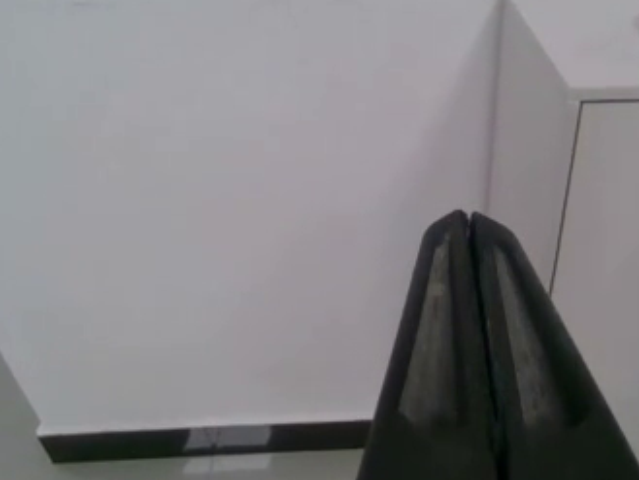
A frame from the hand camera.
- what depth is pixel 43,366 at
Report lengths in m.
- Roughly 0.848m
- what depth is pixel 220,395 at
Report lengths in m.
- Roughly 0.868m
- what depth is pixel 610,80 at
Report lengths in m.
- Roughly 0.374m
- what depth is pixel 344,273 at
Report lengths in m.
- Roughly 0.731m
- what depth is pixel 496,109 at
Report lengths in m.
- Roughly 0.596m
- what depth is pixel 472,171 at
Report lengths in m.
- Roughly 0.644m
